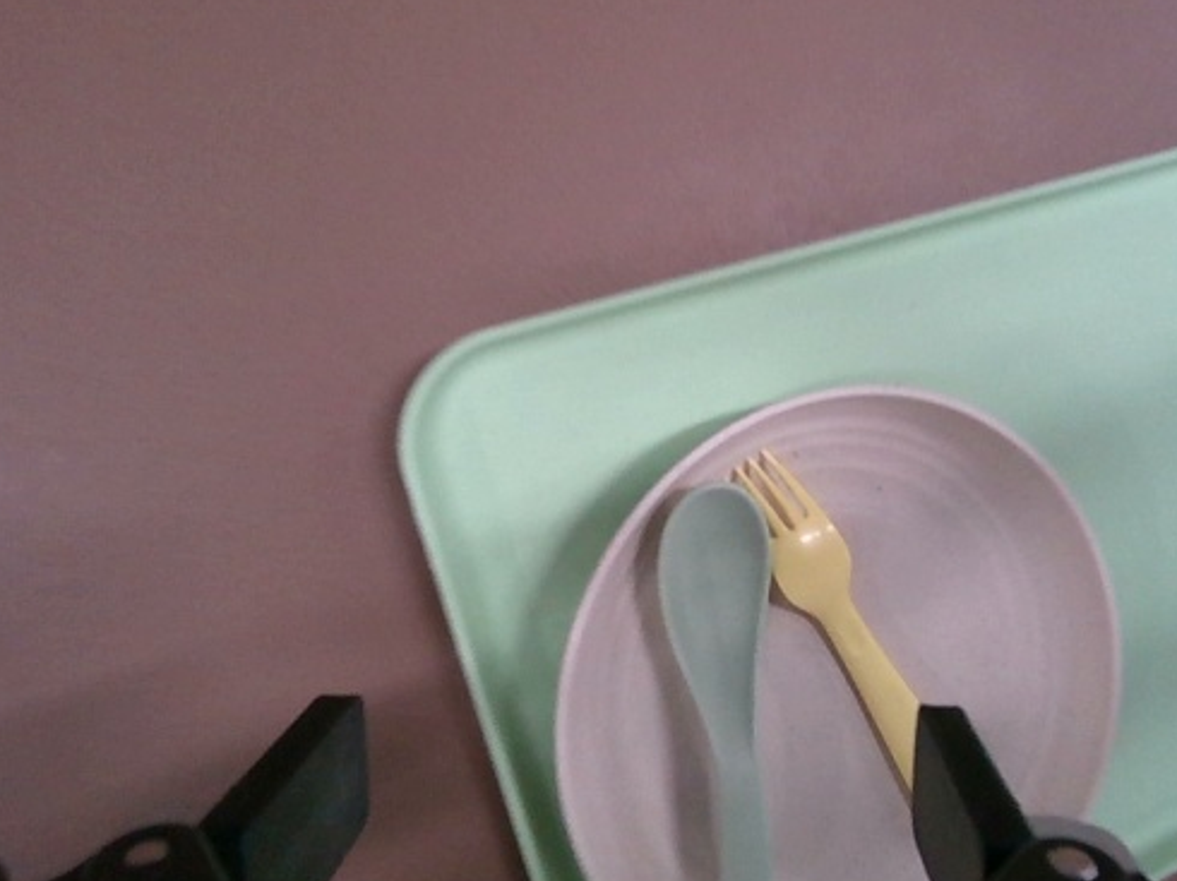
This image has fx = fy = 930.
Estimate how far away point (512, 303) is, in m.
0.274
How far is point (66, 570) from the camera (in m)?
0.237
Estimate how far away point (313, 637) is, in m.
0.257
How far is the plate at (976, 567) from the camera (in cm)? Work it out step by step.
Actual size ≈ 18.8 cm
Edge pixels: (580, 860), (1070, 497)
Apparent size = √((1070 − 580)² + (860 − 497)²) = 610 px
Distance from the camera = focal length × actual size / apparent size = 930 × 18.8 / 610 = 28.7 cm
